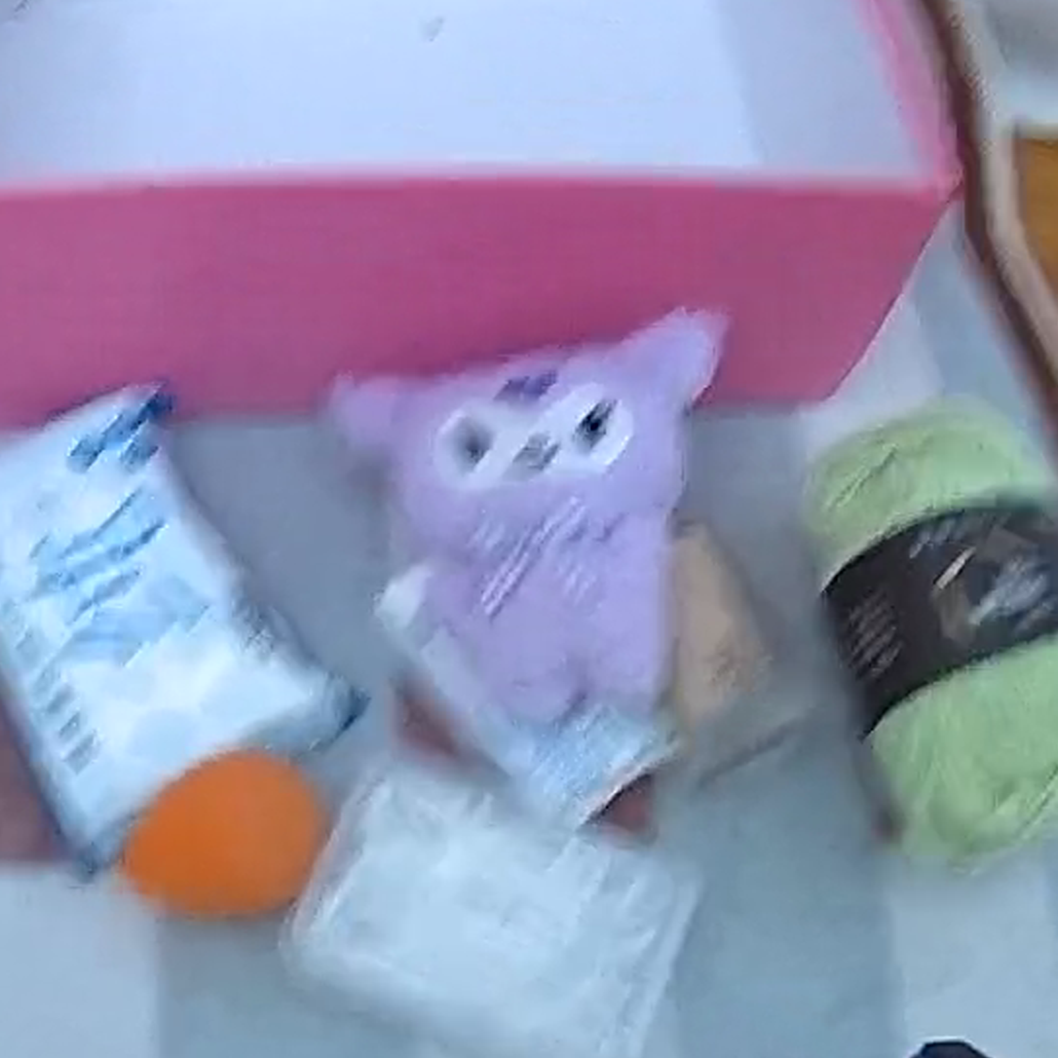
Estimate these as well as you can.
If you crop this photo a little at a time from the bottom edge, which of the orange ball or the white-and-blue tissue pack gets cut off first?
The orange ball
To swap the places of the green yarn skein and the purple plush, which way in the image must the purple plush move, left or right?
Right
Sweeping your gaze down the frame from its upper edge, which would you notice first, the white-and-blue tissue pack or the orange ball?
The white-and-blue tissue pack
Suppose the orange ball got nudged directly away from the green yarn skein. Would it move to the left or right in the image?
Left
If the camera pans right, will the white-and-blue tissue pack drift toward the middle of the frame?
No
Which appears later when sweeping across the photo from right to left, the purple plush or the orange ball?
The orange ball
